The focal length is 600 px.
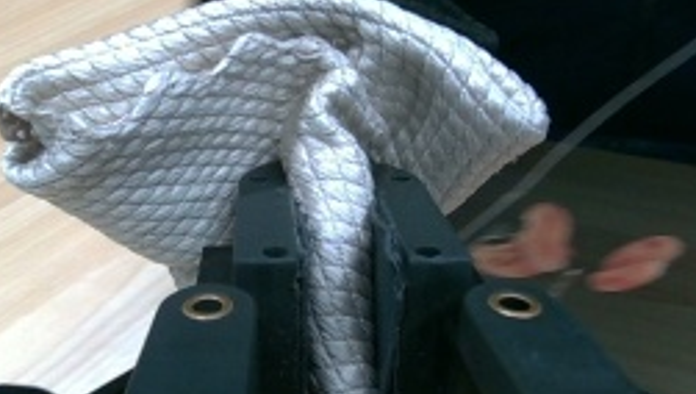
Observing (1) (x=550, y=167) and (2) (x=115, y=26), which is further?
(2) (x=115, y=26)

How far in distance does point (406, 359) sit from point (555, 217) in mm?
184

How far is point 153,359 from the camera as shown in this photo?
0.203ft

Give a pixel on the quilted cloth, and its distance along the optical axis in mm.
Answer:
(250, 106), 103 mm

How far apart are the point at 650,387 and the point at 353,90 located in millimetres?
166

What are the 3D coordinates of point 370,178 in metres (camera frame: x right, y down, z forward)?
(0.003, -0.003, 0.102)

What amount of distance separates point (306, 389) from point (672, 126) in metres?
0.249

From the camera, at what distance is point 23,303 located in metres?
0.214

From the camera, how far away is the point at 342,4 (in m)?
0.104

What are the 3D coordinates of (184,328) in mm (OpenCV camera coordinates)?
(-19, 15, 67)

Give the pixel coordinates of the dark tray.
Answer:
(666, 34)

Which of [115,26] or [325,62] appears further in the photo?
[115,26]

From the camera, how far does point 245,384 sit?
59 millimetres

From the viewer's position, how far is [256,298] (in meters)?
0.080

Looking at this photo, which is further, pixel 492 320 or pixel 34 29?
pixel 34 29

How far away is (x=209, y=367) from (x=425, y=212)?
0.044m

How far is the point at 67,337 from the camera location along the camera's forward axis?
20.7 centimetres

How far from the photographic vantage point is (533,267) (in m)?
0.235

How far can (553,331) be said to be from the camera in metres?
0.071
